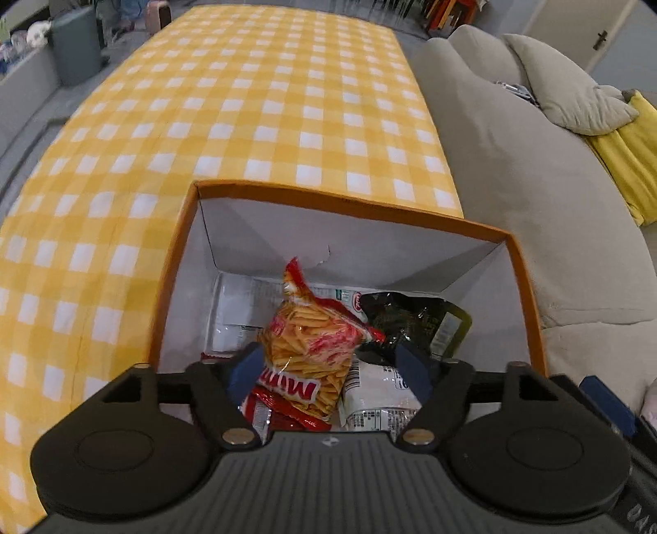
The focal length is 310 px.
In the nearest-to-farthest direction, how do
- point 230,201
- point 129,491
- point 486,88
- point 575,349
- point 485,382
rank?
point 129,491
point 485,382
point 230,201
point 575,349
point 486,88

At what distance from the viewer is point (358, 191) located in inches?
12.47

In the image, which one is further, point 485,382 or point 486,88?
point 486,88

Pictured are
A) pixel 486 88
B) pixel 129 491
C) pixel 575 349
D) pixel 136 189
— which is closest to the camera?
pixel 129 491

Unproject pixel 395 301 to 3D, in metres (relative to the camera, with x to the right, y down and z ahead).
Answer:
(0.052, 0.021, 0.239)

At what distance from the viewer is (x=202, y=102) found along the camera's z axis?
33.9cm

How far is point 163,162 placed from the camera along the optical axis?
282mm

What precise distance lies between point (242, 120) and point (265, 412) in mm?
325

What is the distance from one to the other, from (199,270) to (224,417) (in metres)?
0.130

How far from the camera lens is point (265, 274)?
0.778 feet

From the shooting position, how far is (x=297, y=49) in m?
0.458

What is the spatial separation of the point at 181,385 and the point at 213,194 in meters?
0.108

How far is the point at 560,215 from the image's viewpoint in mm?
429

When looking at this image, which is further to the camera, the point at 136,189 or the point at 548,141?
the point at 548,141

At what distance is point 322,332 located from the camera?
179 millimetres

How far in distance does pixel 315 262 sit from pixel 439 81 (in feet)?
2.618

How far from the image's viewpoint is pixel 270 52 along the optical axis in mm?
436

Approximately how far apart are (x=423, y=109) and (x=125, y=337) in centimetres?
51.1

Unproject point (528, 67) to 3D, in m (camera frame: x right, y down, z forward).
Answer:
(0.617, -0.646, 0.637)

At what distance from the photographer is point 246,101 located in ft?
1.157

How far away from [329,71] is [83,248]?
0.447 metres

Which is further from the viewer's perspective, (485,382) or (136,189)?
(136,189)

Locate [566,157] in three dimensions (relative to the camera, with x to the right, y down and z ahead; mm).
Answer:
(561, -278, 528)
